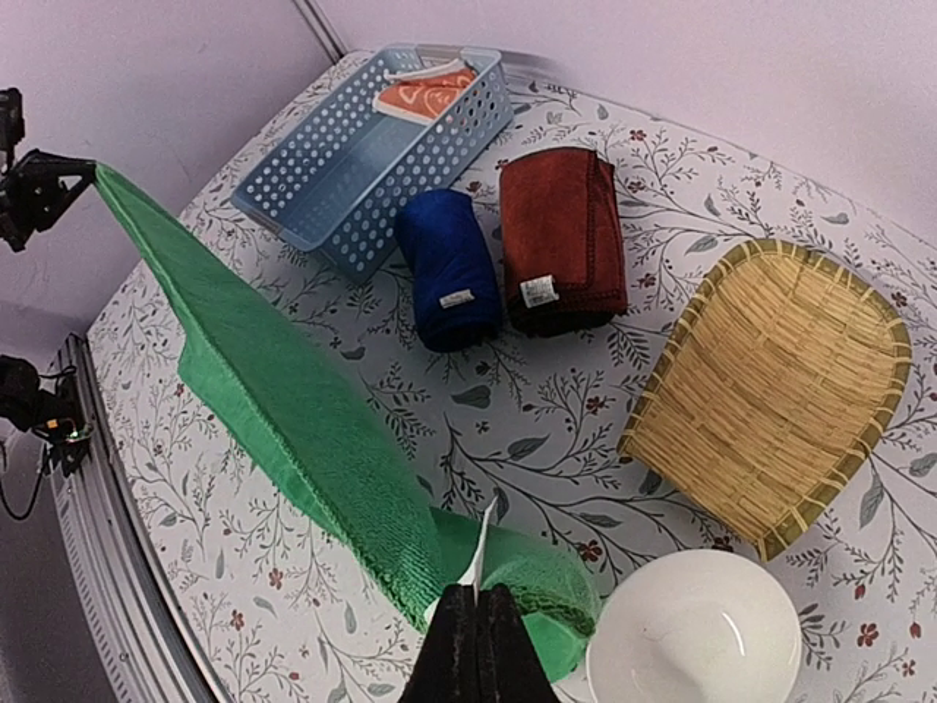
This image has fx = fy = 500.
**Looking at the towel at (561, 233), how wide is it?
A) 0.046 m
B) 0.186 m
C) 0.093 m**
C)

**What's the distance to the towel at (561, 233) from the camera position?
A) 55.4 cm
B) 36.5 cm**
B)

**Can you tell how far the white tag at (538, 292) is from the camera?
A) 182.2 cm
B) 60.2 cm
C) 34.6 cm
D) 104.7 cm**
C)

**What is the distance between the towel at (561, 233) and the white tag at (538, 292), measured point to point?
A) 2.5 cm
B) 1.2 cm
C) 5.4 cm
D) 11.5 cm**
C)

